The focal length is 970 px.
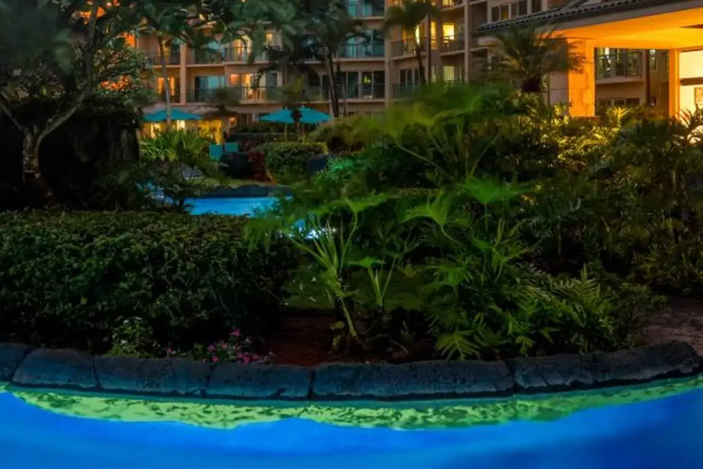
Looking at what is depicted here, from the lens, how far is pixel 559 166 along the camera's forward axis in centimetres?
1064

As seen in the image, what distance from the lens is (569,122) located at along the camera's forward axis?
44.1ft

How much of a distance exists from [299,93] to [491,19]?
1044 cm

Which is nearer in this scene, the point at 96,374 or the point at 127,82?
the point at 96,374

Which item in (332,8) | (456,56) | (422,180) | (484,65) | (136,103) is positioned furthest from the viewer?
(456,56)

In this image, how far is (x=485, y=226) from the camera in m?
7.95

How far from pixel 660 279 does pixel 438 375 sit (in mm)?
3982

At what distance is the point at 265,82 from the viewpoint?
62073 millimetres

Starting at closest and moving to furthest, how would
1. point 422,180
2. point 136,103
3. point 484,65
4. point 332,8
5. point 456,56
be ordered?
1. point 422,180
2. point 332,8
3. point 136,103
4. point 484,65
5. point 456,56

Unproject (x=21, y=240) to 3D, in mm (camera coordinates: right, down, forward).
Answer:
(-2752, 48, 8062)

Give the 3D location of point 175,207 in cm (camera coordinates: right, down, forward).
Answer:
(-233, -36, 1282)

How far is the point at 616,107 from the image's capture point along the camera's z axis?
594 inches

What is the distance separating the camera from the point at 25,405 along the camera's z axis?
24.0ft

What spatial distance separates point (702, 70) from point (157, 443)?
115ft

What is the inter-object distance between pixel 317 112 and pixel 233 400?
40030 mm

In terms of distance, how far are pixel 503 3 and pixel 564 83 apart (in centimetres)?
1926

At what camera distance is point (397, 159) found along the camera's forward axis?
865 cm

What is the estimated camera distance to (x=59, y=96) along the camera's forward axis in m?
13.0

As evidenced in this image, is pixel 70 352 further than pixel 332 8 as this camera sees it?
No

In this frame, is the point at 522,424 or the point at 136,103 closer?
the point at 522,424

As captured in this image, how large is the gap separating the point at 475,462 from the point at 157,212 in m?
5.23

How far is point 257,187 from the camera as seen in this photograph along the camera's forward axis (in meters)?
25.5

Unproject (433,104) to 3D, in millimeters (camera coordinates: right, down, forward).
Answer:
(694, -1104, 8230)
